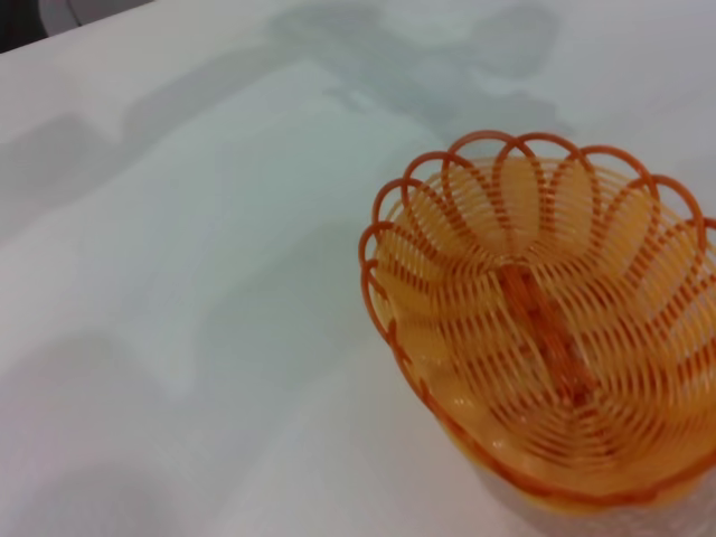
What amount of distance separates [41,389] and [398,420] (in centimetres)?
17.9

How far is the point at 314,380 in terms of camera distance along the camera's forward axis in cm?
31.5

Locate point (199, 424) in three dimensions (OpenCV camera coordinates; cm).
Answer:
(-7.5, 7.0, 30.7)

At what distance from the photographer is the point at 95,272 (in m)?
0.394

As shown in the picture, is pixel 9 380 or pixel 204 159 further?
pixel 204 159

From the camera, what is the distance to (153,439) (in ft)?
1.002

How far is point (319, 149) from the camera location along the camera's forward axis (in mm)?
450

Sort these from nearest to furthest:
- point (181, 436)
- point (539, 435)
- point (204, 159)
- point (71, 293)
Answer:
point (539, 435)
point (181, 436)
point (71, 293)
point (204, 159)

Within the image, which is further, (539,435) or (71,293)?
(71,293)

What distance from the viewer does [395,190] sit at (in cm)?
40.5

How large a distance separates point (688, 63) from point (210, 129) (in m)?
0.329

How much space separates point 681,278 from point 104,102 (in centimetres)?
44.2

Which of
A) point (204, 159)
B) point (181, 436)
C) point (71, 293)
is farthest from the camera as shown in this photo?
point (204, 159)

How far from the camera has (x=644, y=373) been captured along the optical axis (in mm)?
272

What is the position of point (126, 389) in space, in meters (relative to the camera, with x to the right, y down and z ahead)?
(-0.115, 0.057, 0.328)

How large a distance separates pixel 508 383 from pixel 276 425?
0.337ft

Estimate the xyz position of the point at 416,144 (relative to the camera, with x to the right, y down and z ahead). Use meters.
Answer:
(0.033, -0.081, 0.436)

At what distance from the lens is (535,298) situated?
30.5 centimetres

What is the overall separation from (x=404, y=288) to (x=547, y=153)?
0.530 ft

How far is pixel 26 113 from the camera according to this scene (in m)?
0.545

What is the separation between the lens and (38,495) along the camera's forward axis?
0.963ft

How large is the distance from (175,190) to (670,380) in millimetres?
312
